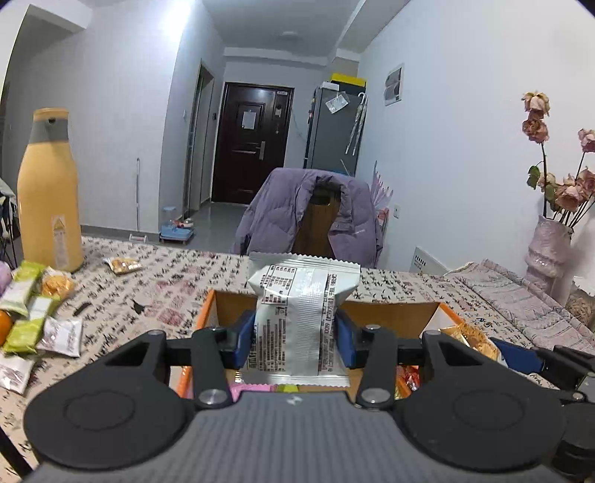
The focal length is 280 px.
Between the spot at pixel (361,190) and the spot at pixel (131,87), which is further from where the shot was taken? The spot at pixel (131,87)
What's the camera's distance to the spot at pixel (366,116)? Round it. 106 inches
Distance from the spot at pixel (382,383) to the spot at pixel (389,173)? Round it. 87 inches
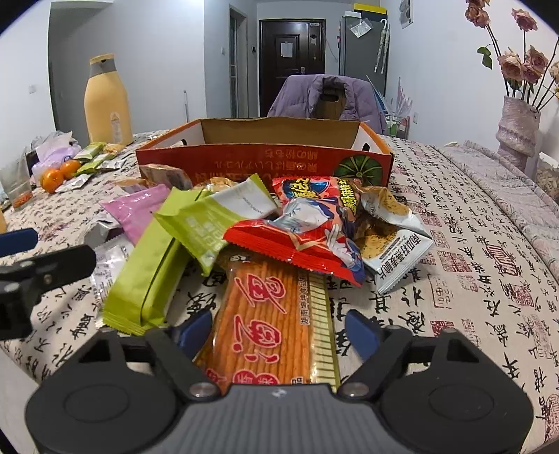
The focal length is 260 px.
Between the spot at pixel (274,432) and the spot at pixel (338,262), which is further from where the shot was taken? The spot at pixel (338,262)
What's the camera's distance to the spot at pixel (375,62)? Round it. 89 inches
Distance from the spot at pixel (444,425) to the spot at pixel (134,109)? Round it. 140 inches
